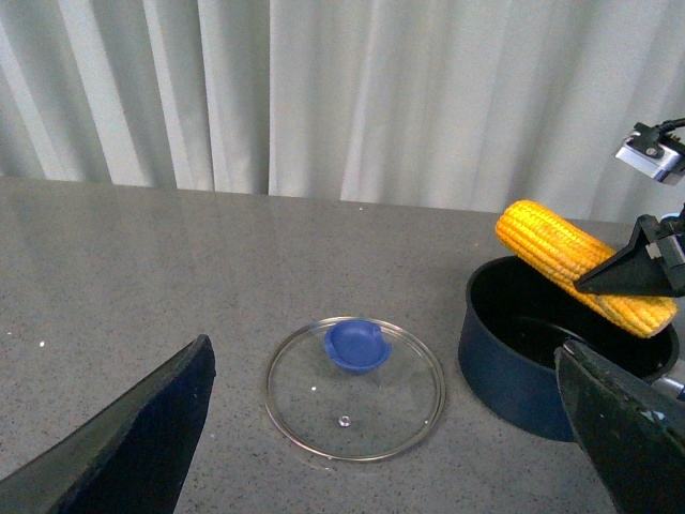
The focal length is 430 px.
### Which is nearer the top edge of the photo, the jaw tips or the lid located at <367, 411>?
The jaw tips are closer to the top edge than the lid located at <367, 411>.

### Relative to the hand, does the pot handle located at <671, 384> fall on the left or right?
Going by the photo, right.

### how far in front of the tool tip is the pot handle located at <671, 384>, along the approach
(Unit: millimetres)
About 155 mm along the axis.

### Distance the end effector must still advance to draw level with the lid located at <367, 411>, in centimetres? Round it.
Close to 18 cm.

